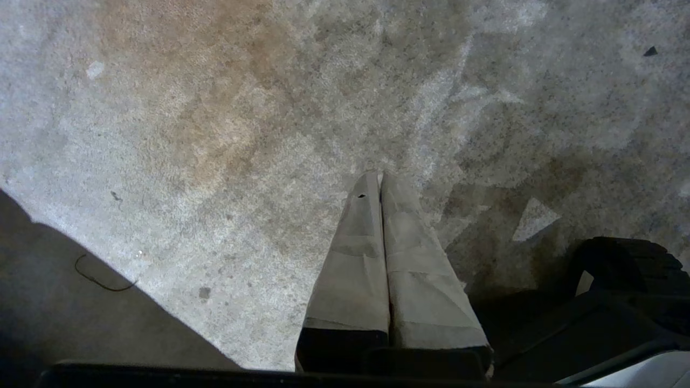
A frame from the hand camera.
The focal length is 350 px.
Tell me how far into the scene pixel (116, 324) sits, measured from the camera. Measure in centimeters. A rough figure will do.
56 cm
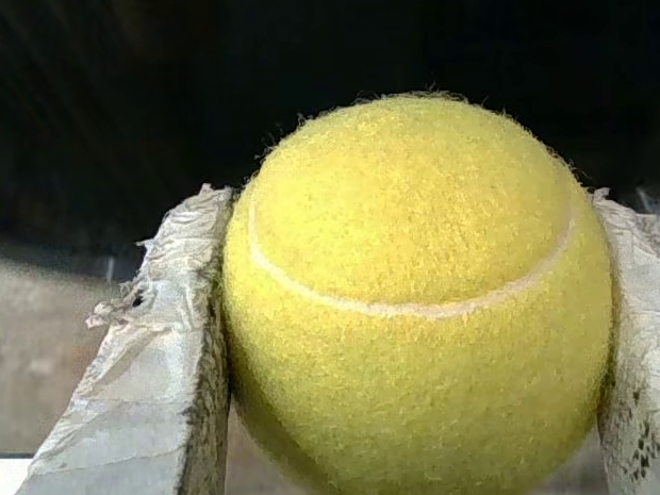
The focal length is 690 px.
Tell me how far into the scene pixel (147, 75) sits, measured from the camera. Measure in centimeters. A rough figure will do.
38 cm
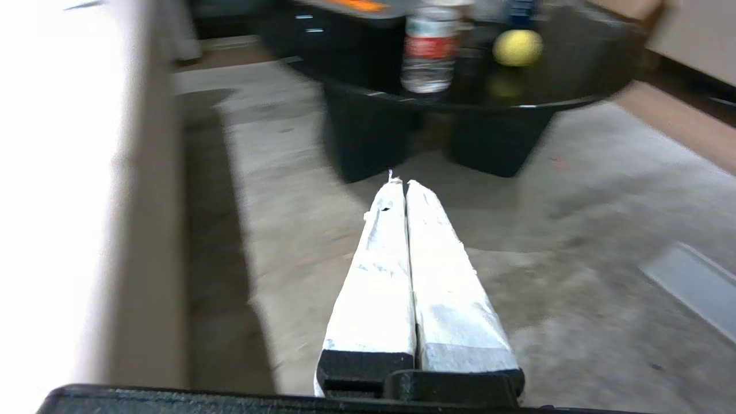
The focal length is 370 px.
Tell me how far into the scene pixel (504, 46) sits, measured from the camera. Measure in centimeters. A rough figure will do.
69 cm
